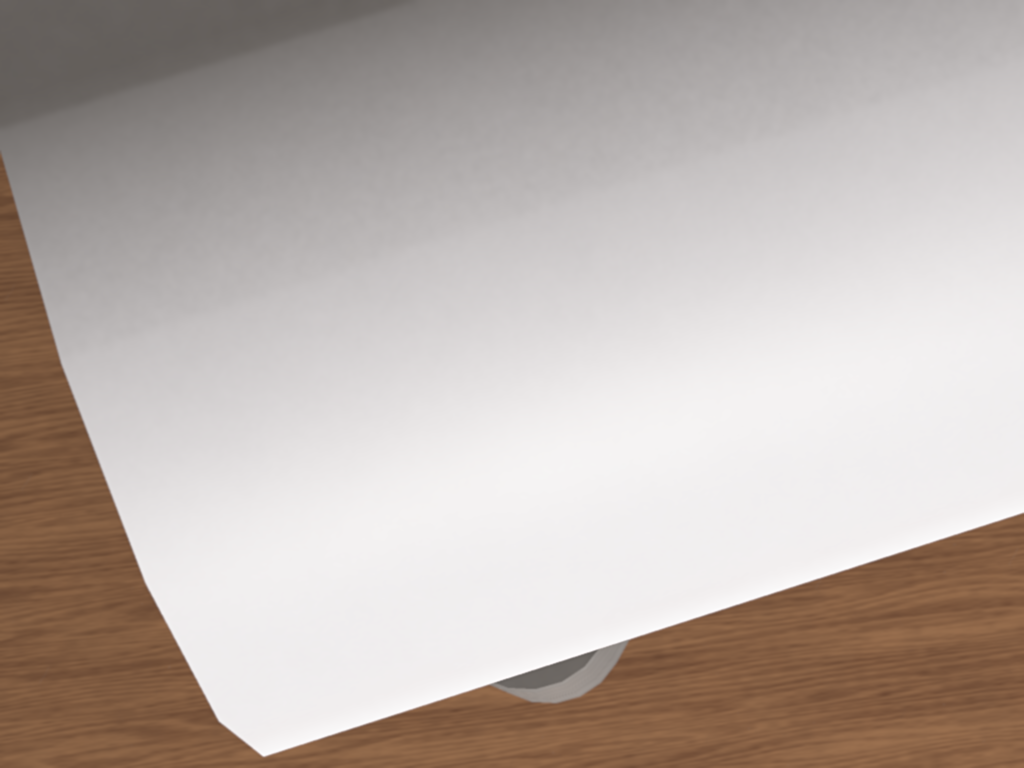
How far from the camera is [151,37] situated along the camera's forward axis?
18.3cm

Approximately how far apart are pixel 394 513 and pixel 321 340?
0.75 inches

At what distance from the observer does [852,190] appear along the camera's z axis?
18.1 centimetres

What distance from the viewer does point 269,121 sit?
0.179 metres

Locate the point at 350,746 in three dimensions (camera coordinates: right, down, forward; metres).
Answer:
(-0.137, 0.308, 1.601)

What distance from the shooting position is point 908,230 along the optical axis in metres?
0.183

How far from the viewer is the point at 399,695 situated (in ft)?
0.702

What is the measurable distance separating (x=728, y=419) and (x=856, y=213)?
24mm

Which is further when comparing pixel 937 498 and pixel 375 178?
pixel 937 498

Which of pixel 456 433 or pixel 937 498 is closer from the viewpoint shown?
pixel 456 433

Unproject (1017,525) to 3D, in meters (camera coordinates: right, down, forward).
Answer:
(0.435, 0.122, 1.621)

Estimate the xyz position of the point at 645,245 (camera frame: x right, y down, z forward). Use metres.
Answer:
(0.013, -0.013, 0.180)

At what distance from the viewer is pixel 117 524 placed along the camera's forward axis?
1.626 m

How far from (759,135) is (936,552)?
148.9 cm

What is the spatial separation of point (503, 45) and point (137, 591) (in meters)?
1.489

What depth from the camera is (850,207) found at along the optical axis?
0.594 feet

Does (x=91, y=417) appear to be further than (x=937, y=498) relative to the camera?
No

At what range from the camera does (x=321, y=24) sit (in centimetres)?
18.1

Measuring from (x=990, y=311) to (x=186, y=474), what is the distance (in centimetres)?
8.0

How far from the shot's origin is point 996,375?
0.630ft

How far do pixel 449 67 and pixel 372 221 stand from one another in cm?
1.7
